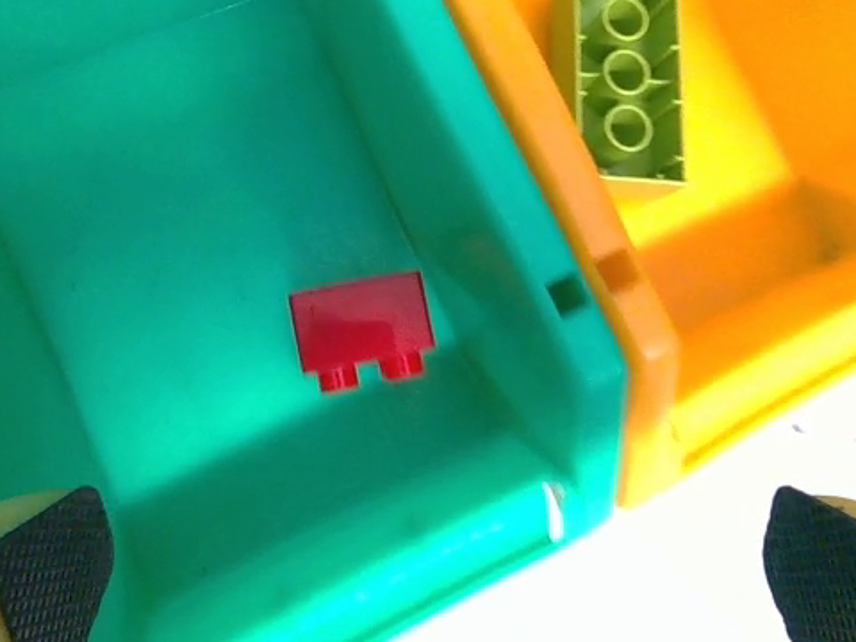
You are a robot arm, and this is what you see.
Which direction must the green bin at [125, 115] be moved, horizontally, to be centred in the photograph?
right
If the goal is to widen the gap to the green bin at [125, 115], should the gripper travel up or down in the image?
down
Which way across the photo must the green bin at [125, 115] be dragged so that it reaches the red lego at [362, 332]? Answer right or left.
right
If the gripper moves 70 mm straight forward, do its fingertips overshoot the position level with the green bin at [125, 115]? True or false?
false
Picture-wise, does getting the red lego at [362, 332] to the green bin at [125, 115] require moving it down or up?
up
